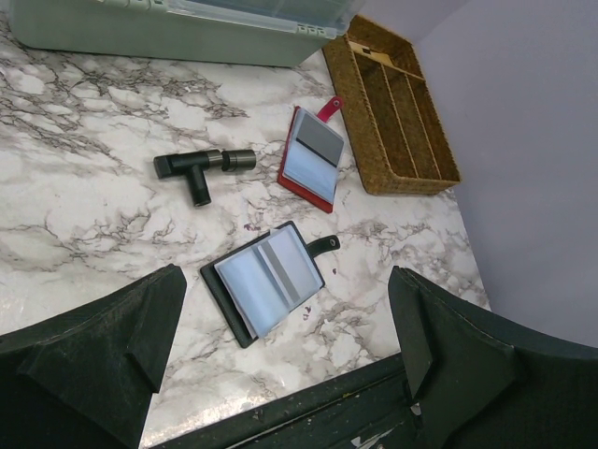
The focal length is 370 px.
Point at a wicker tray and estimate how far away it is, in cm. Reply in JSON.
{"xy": [404, 156], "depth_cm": 67.1}
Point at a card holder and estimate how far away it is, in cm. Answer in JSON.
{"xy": [258, 248], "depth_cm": 45.6}
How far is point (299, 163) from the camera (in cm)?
54.8
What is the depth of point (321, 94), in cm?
65.8
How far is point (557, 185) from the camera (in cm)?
73.6
